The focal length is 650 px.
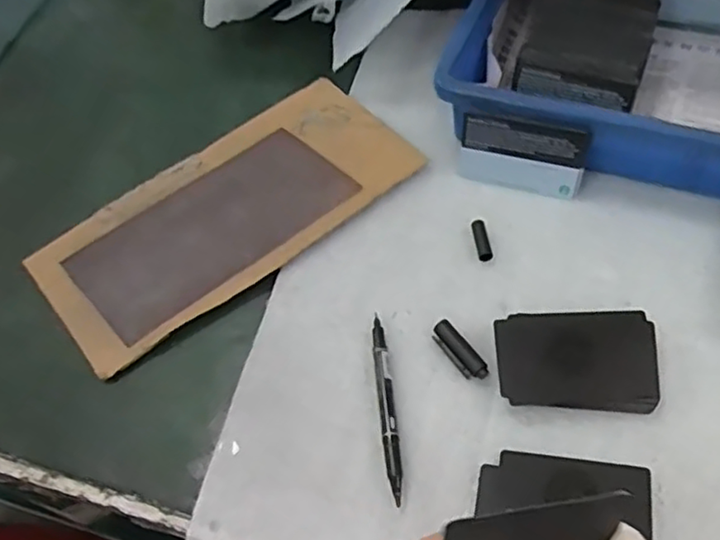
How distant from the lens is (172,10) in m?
0.625

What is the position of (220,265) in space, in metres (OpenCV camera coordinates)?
(-0.099, -0.002, 0.475)

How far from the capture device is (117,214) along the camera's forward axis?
0.508 meters

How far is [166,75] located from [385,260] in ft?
0.929

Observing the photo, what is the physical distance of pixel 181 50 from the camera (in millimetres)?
609

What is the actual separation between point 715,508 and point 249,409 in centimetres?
28.1

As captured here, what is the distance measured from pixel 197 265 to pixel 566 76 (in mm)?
296

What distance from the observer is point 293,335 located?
437mm

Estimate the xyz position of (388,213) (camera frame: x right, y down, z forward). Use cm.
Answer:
(2.1, -3.9, 47.8)

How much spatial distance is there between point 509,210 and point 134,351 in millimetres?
276

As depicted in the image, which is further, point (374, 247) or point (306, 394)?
point (374, 247)

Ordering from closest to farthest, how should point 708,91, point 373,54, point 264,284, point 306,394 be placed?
point 306,394
point 264,284
point 708,91
point 373,54

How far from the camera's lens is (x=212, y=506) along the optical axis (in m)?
0.382

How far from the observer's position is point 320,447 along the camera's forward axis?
1.298 ft

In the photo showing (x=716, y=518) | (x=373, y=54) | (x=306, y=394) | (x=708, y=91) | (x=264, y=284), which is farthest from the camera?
(x=373, y=54)

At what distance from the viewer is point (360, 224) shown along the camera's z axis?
0.476 m

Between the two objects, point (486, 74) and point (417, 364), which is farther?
point (486, 74)

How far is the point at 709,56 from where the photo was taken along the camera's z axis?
0.526 m

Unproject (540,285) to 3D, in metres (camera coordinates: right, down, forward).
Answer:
(0.122, 0.012, 0.437)

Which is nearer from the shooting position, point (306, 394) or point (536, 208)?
point (306, 394)

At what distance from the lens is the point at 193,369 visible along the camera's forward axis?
17.15 inches

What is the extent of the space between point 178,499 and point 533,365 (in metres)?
0.231

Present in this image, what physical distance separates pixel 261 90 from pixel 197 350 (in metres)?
0.255
